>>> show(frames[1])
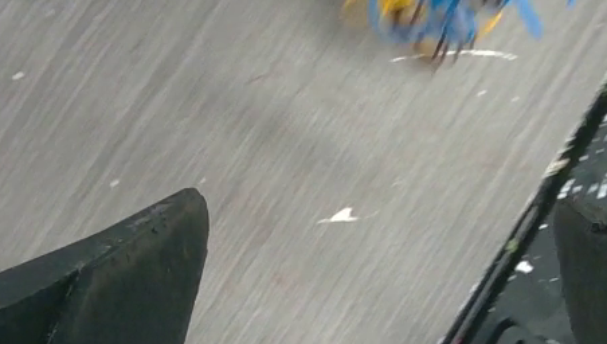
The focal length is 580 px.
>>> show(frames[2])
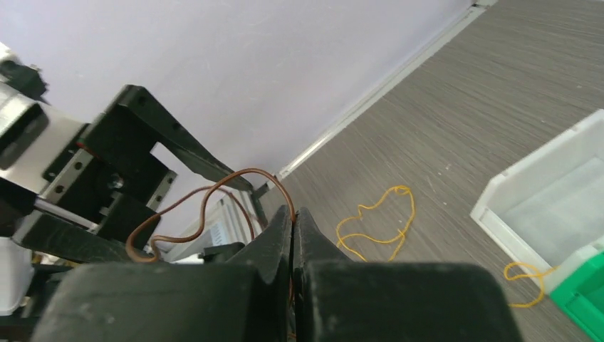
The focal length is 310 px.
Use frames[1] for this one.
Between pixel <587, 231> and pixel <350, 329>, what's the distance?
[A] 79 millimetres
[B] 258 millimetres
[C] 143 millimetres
[B] 258 millimetres
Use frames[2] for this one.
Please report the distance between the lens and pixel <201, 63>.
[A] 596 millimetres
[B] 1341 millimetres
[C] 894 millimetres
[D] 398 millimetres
[A] 596 millimetres
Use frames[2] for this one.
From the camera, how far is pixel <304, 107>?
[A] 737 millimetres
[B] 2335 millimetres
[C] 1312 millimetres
[A] 737 millimetres
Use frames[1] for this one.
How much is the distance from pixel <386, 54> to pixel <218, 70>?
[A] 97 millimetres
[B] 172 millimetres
[A] 97 millimetres
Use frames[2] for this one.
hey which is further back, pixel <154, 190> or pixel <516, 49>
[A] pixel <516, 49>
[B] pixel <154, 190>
[A] pixel <516, 49>
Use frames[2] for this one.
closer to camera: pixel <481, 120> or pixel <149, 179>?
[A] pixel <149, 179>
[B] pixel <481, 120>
[A] pixel <149, 179>
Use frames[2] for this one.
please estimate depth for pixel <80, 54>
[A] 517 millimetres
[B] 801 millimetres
[A] 517 millimetres
